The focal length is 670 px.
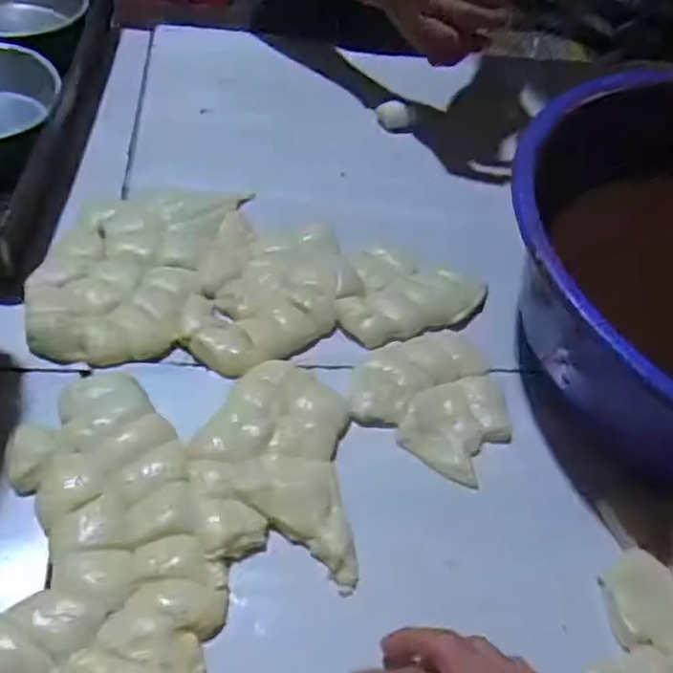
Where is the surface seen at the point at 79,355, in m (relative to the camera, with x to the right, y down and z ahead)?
(-0.195, 0.014, 0.505)

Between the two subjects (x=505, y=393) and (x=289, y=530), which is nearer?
(x=289, y=530)

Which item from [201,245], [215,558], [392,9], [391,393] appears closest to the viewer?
[215,558]

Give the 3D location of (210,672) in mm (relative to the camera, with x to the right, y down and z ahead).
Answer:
(-77, 205, 406)

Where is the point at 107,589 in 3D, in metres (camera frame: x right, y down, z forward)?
(-0.136, 0.151, 0.397)

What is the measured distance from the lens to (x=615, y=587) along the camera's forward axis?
44.5 cm

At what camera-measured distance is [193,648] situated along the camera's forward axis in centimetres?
38.4

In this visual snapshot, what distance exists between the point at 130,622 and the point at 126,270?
0.28 metres

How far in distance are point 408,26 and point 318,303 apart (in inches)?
11.79

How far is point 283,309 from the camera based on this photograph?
54.4 centimetres

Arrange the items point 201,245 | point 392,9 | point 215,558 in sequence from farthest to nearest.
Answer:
point 392,9, point 201,245, point 215,558

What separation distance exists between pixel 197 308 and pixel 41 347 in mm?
120

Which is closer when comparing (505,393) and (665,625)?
(665,625)

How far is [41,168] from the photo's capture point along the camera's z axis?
58.3cm

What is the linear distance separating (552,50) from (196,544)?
2160mm

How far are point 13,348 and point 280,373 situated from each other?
202mm

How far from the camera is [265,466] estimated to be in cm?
45.8

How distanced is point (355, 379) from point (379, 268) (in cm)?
13.1

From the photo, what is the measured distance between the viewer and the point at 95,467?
444 millimetres

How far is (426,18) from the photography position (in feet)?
2.05

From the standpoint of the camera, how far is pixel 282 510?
17.44 inches

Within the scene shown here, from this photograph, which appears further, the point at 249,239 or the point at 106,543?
the point at 249,239

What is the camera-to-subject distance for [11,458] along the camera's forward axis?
0.44m
